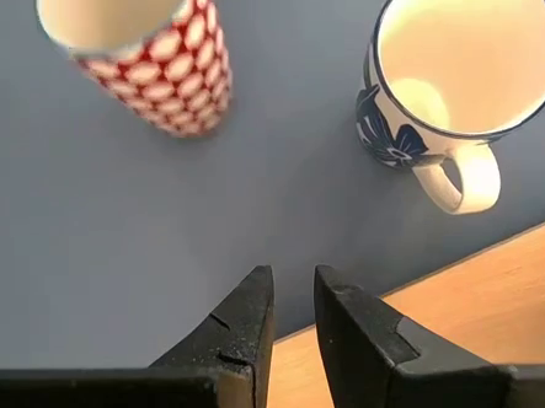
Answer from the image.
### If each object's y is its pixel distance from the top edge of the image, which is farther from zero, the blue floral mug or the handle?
the handle

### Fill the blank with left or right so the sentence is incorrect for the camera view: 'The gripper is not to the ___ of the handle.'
left

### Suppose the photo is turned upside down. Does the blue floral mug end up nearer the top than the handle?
no

